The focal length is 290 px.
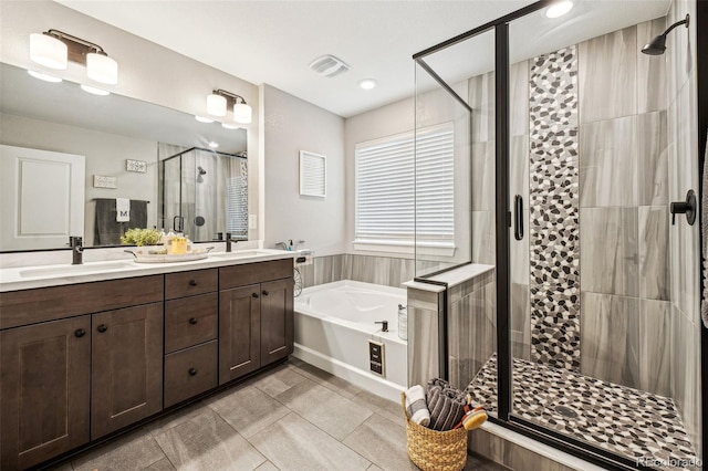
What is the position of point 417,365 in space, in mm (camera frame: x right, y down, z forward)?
(389, 796, 1769)

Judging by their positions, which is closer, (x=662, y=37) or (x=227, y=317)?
(x=662, y=37)

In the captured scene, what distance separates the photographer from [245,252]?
2.62 meters

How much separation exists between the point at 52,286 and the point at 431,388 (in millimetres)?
1957

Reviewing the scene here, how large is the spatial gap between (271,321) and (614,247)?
2.44 metres

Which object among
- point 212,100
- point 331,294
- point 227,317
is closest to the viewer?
point 227,317

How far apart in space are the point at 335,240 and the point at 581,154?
2521mm

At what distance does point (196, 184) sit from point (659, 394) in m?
3.45

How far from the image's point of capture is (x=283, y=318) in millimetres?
2463

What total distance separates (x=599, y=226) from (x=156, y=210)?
3096 millimetres

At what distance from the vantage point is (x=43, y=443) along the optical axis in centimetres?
134

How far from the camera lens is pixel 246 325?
86.1 inches

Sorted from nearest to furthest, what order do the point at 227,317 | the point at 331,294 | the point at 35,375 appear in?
the point at 35,375, the point at 227,317, the point at 331,294

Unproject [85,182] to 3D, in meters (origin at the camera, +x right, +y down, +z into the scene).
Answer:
(-1.74, -0.34, 1.88)

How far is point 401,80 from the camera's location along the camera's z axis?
2.80 metres

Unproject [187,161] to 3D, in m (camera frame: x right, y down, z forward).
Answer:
(-1.40, -0.62, 2.43)

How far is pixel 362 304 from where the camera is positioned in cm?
327

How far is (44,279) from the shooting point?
135 cm

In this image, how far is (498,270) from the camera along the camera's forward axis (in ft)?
5.28

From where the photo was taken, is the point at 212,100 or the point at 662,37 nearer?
the point at 662,37

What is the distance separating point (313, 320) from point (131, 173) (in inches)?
69.7

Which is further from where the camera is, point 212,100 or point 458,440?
point 212,100

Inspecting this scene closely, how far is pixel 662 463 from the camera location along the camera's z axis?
1253 millimetres
